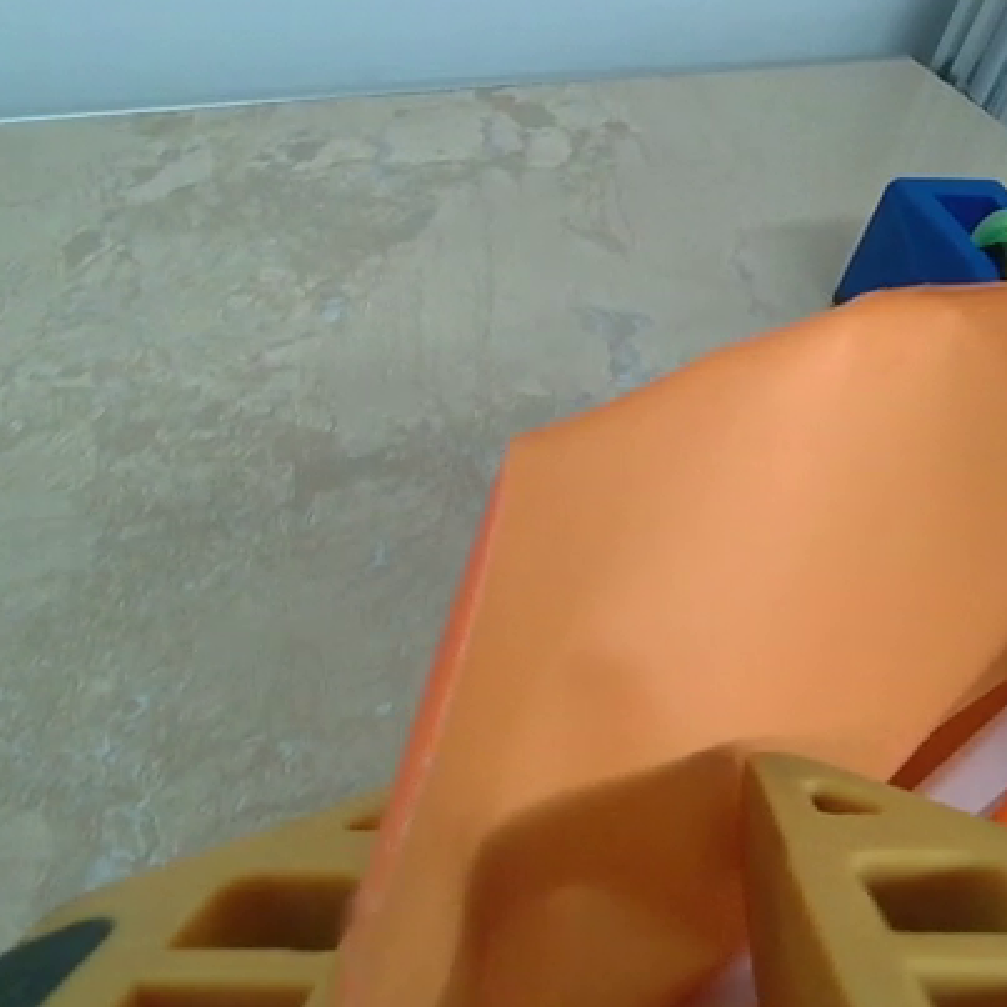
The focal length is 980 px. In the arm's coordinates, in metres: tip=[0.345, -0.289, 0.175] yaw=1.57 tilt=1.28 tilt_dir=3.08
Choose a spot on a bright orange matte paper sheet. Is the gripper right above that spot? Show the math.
Bright orange matte paper sheet: at (860, 478)
Where the gripper would land: (608, 801)
Offset right in the image ≈ 0.020 m
Offset up in the image ≈ 0.022 m
Image right, in the arm's axes = (cos(yaw), sin(yaw)) = (cos(1.57), sin(1.57)) = (0.001, 1.000)
Image up, in the arm's axes = (-sin(yaw), cos(yaw)) = (-1.000, 0.001)
Move = offset right × image right + offset up × image up = 0.020 × (0.001, 1.000) + 0.022 × (-1.000, 0.001) = (-0.022, 0.020) m
New position = tip + move = (0.345, -0.289) + (-0.022, 0.020) = (0.323, -0.269) m
Length of the move = √((-0.022)² + 0.020²) = 0.030 m
Lined up (within 0.02 m)? 0.030 ≥ 0.02, so no
